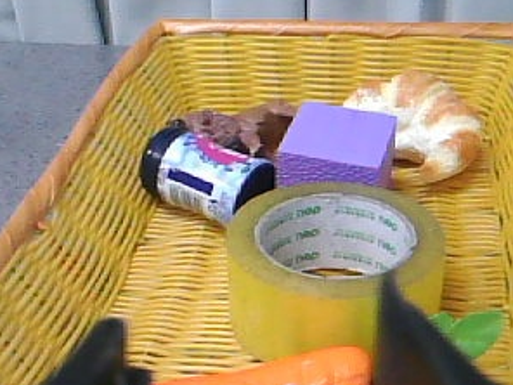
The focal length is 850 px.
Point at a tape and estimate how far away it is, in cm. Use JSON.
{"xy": [312, 248], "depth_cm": 48.3}
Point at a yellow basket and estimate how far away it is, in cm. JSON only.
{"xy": [90, 248], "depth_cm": 48.0}
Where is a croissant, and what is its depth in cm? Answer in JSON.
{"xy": [437, 122], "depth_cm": 55.1}
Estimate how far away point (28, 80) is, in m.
0.75
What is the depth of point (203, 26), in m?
0.65
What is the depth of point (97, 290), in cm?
46.4
